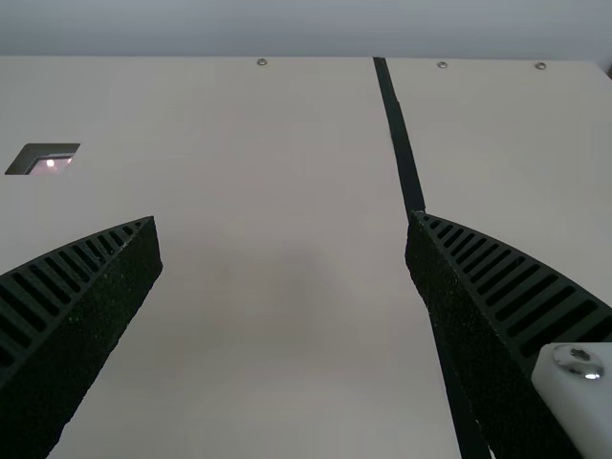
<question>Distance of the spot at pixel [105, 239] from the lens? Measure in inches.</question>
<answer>3.9</answer>
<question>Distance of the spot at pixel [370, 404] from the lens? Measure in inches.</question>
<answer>10.0</answer>
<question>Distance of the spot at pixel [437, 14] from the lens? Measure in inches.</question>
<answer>21.4</answer>
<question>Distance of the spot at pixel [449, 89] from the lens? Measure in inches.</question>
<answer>19.3</answer>
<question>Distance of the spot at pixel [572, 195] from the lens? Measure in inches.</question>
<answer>14.8</answer>
